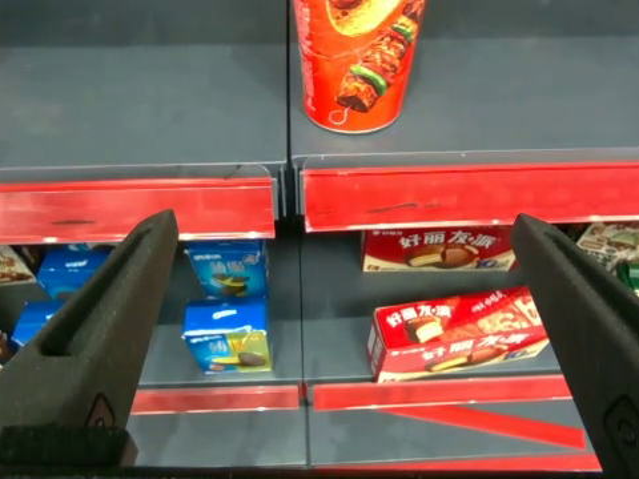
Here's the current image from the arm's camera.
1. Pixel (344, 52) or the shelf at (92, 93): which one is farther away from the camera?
The shelf at (92, 93).
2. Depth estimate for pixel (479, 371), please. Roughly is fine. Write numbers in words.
Twenty-three inches.
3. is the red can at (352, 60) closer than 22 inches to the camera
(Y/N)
Y.
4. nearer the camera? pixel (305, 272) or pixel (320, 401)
Pixel (320, 401).
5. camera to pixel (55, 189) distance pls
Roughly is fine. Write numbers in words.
Ten inches.
